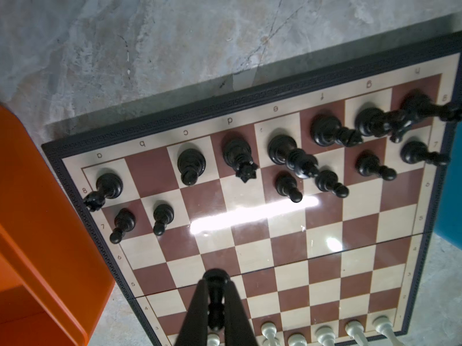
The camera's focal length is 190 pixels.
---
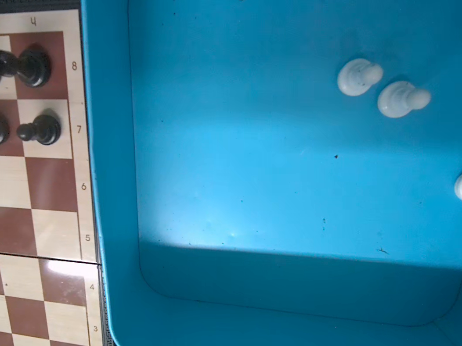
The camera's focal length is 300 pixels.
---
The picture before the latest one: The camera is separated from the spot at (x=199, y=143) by 5.3 inches.
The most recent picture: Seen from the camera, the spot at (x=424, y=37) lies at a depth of 6.4 inches.
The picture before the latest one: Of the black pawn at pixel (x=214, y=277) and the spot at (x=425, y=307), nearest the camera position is the black pawn at pixel (x=214, y=277).
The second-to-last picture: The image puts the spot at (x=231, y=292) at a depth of 3.3 inches.
